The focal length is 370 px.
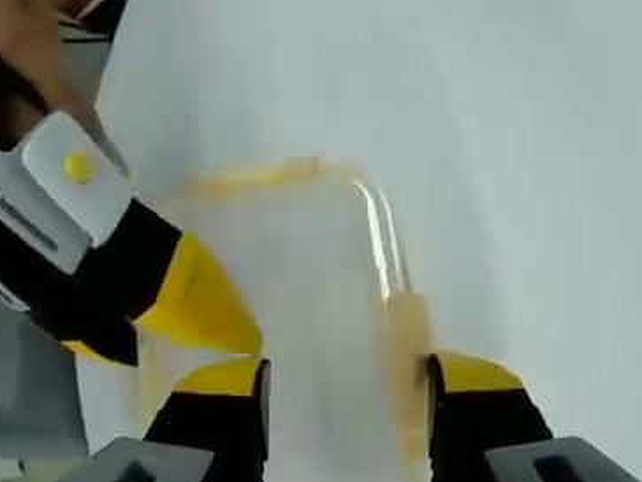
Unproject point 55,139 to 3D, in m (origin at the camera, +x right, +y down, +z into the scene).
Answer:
(-0.061, -0.020, 0.066)

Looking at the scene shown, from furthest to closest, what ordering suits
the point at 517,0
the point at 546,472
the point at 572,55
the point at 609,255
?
1. the point at 517,0
2. the point at 572,55
3. the point at 609,255
4. the point at 546,472

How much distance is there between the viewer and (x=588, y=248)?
0.561 ft

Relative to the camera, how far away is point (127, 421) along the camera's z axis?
22.2 centimetres

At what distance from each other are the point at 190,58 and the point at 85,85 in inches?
5.82

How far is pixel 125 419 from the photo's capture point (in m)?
0.223

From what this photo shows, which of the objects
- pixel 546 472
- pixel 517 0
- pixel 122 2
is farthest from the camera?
pixel 122 2

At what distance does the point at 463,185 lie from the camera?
0.654ft

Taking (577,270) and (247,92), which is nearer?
(577,270)

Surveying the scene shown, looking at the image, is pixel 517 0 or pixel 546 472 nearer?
pixel 546 472

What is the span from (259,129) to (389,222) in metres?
0.111

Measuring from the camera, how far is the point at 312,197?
0.730 ft

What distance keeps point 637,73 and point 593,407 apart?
230 mm

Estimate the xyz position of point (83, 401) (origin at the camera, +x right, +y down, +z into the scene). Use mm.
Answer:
(-189, 137, 235)

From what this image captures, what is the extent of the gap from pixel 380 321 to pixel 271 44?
8.61 inches

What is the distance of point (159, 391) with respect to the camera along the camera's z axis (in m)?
0.221

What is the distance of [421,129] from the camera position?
0.701ft

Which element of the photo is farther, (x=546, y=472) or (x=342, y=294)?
(x=342, y=294)

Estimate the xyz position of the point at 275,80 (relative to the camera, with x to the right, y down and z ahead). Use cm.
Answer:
(-3.5, -11.6, 25.1)

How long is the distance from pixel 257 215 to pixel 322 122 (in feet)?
0.240

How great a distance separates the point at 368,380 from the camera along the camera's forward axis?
191mm

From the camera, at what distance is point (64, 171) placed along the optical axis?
0.068 m

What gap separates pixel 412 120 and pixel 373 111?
2.6cm
